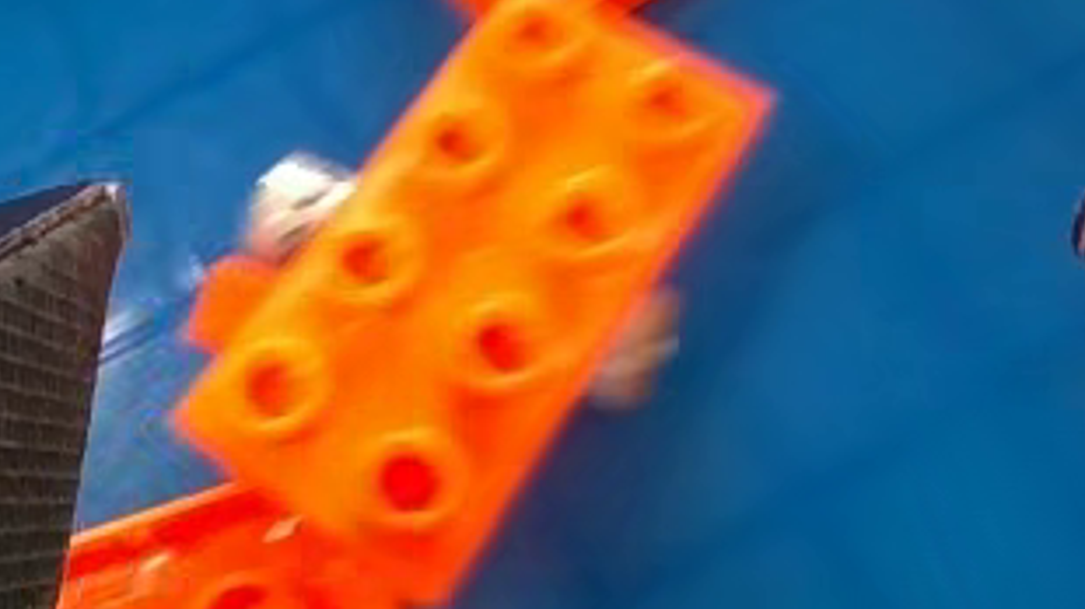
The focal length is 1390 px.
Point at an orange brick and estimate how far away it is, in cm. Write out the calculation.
Position in the image: (477, 285)
Edge pixels: (306, 515), (633, 23)
Apparent size = sqrt((633 - 306)^2 + (515 - 23)^2) = 591 px
Real size: about 6.4 cm
Depth = focal length * real size / apparent size = 1390 * 6.4 / 591 = 15.1 cm
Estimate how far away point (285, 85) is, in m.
0.19
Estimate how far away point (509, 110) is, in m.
0.15
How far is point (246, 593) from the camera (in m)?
0.15
